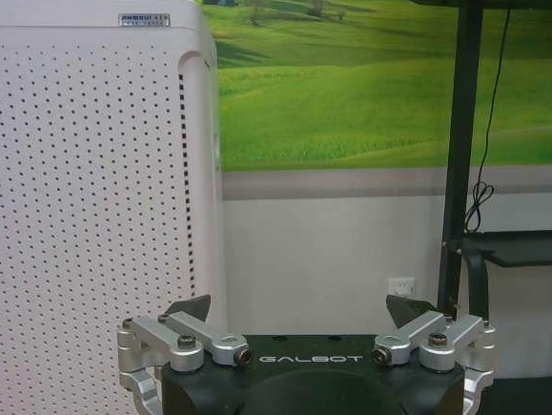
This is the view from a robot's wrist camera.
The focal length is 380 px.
Q1. Camera-to-spot at pixel (x=343, y=98) range? Tell me briefly.
A1. About 41.1 inches from the camera.

Q2. The spot at pixel (x=262, y=248) or the spot at pixel (x=109, y=280), which one's closer? Tell me briefly.
A2. the spot at pixel (x=109, y=280)

Q3. Figure out whether the spot at pixel (x=357, y=288) or the spot at pixel (x=98, y=389) is nearer the camera. Tell me briefly.
A3. The spot at pixel (x=98, y=389), I think.

Q4. What's the range from the camera to the spot at pixel (x=6, y=335)? Tell me briefly.
A4. Maybe 23.0 inches.

Q5. In this picture, how far from the camera is the spot at pixel (x=353, y=178)? Tell me briefly.
A5. Maybe 42.7 inches.

